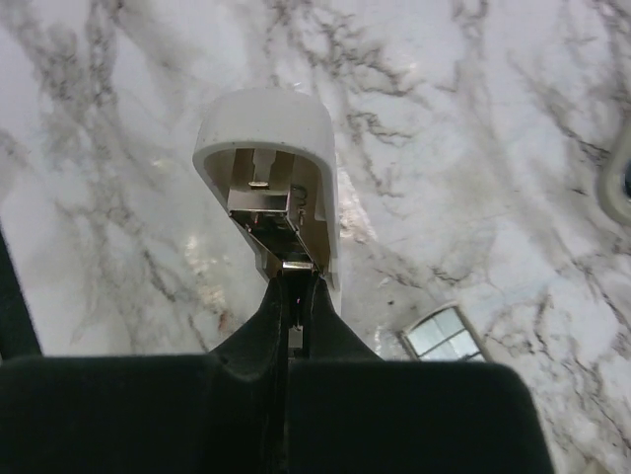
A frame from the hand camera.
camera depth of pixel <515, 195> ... 20 cm.
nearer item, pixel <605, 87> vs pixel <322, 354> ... Pixel <322, 354>.
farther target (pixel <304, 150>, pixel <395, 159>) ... Pixel <395, 159>.
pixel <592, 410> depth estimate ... 19 cm.
